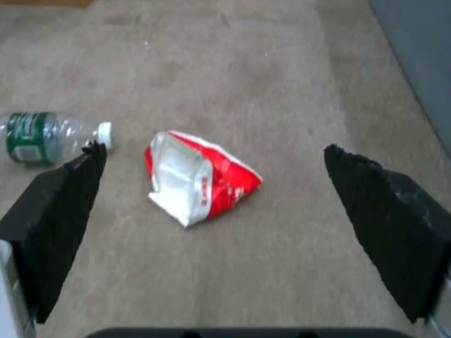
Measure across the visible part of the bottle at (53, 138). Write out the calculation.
True size ≈ 15.7 cm
Endpoints: (0, 139), (112, 137)
Size in the image = √((112 - 0)² + (139 - 137)²) = 112 px
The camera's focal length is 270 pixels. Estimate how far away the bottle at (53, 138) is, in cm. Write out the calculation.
Distance = focal length · true size / size in the image = 270 · 15.7 / 112 = 37.8 cm
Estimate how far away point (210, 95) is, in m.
0.511
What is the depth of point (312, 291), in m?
0.287
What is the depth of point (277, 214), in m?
0.347
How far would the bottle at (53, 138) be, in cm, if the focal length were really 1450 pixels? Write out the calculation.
Distance = focal length · true size / size in the image = 1450 · 15.7 / 112 = 203.3 cm
